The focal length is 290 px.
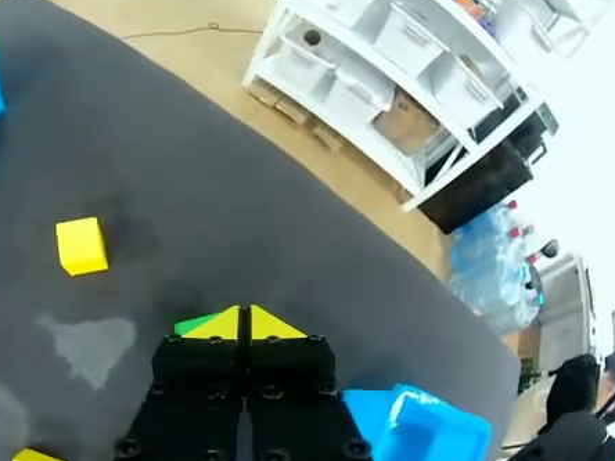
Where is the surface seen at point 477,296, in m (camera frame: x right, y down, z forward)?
(0.900, 0.359, 1.326)

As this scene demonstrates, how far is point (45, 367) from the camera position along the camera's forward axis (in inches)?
4.75

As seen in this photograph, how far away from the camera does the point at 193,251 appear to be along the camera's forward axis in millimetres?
213

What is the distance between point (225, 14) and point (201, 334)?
2336 millimetres

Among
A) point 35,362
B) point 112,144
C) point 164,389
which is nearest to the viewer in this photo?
point 164,389

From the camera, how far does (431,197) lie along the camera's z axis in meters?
1.563

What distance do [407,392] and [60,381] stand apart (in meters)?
0.234

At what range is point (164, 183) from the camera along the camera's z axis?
0.222 metres

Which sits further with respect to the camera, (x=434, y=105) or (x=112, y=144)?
(x=434, y=105)

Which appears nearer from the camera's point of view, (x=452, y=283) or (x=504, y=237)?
(x=504, y=237)

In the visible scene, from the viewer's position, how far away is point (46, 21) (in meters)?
0.205

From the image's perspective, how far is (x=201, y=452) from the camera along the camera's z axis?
0.047 metres

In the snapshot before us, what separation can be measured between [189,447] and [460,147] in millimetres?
1623

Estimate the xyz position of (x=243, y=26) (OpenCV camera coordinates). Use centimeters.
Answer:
(-40.5, -144.8, 168.4)

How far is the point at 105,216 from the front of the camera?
185mm

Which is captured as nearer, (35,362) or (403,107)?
(35,362)

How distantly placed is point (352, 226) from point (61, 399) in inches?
11.89

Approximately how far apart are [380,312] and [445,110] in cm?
118.3

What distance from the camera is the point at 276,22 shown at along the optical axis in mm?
1094

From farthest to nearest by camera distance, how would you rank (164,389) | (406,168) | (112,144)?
(406,168) → (112,144) → (164,389)

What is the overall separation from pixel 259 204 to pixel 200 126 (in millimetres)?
100

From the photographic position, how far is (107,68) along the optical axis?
9.17 inches

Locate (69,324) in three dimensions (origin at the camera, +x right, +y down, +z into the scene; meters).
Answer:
(-0.156, 0.070, 0.143)
